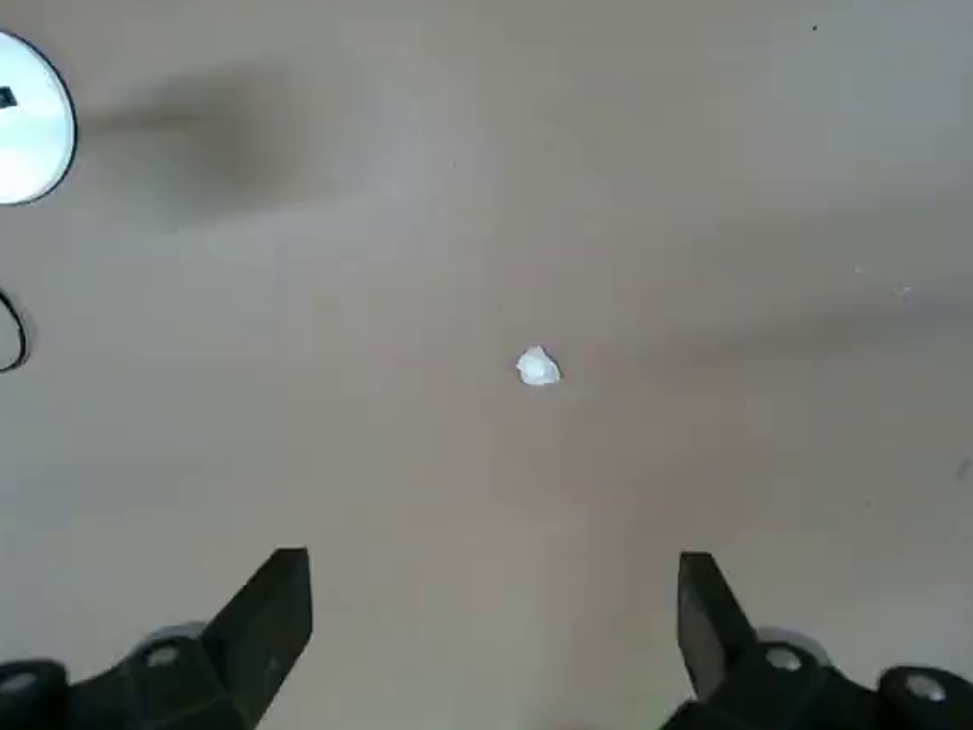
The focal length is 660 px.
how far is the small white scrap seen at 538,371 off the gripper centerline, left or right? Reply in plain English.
From here, 7 millimeters to the right.
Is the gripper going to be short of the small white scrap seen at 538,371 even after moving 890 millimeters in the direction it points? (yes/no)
No.
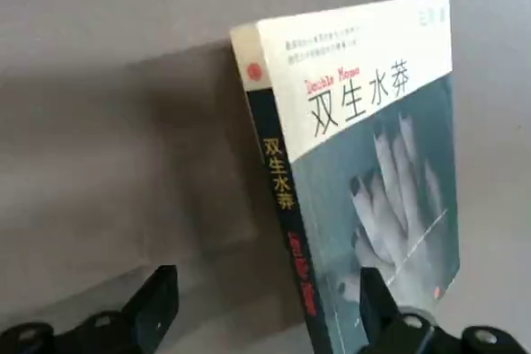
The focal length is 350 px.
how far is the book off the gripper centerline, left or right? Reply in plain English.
From here, 34 millimeters to the right.
